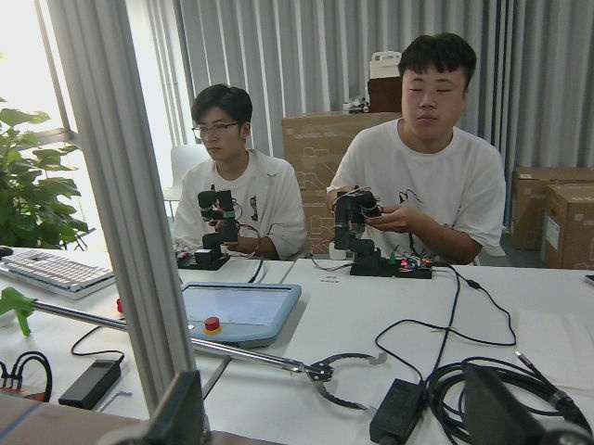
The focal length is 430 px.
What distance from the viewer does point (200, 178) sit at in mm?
1438

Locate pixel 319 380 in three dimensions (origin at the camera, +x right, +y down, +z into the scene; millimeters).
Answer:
(34, 259, 706)

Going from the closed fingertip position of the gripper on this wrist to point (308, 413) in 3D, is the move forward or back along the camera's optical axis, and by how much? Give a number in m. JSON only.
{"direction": "forward", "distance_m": 0.508}

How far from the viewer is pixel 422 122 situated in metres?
1.104

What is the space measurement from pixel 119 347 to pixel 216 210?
43.5 centimetres

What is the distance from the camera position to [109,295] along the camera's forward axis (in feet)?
3.573

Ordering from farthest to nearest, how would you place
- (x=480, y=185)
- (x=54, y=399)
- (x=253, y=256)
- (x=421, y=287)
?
(x=253, y=256) > (x=480, y=185) > (x=421, y=287) > (x=54, y=399)

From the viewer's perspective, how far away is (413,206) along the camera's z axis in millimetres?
1244

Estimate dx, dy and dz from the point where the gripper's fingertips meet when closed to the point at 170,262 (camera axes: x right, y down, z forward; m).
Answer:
(-0.127, -0.022, 0.226)

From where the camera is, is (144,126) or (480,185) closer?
(144,126)

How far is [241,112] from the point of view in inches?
50.13

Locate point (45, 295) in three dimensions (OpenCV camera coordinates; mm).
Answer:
(-671, 193, 1142)

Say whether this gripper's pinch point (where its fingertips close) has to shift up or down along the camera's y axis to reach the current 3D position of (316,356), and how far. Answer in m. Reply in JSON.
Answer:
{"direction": "down", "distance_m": 0.189}

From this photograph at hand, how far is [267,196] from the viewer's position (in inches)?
57.10

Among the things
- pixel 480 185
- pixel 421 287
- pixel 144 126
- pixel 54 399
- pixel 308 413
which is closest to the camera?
pixel 144 126

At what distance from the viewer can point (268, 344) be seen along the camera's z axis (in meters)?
0.822

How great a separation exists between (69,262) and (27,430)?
81.8 centimetres

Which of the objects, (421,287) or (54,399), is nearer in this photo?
(54,399)

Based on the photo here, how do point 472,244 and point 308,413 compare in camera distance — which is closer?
point 308,413

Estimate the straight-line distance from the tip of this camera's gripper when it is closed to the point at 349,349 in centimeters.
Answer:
67.4

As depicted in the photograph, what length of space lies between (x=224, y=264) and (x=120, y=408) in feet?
1.855

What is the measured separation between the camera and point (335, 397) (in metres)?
0.683

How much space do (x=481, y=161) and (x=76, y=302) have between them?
1114 mm

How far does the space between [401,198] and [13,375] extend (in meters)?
1.002

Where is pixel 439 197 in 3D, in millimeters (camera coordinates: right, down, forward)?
(395, -72, 1215)

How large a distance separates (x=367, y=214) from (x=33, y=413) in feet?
2.616

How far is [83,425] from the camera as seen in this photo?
0.574 metres
